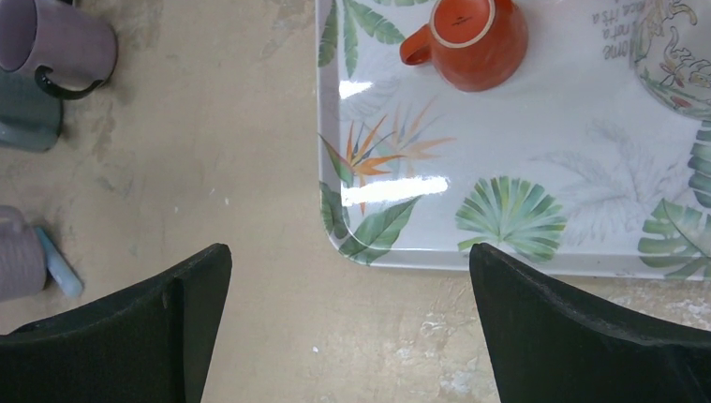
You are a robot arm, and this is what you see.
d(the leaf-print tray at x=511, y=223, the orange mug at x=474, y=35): 126 mm
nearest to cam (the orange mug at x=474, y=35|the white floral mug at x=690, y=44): the white floral mug
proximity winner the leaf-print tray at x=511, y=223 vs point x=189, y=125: the leaf-print tray at x=511, y=223
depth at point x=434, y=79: 305 mm
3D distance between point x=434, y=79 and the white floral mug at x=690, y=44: 159 mm
